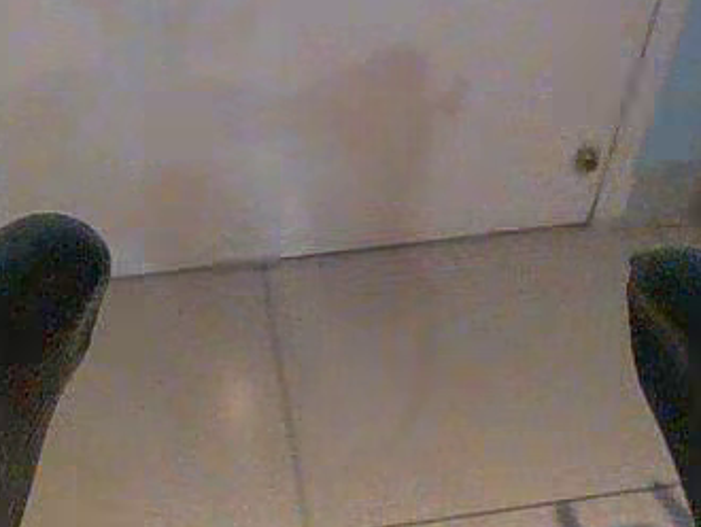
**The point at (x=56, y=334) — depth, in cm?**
It's roughly 8.9 centimetres from the lens.

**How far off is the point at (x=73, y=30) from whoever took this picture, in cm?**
81.2 centimetres or so.

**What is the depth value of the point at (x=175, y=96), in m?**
Maybe 0.891 metres.

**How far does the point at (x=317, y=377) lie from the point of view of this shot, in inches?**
Close to 38.9 inches.

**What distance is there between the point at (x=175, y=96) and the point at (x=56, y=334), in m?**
I get 0.836 metres.

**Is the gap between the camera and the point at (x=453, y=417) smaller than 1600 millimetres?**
Yes.

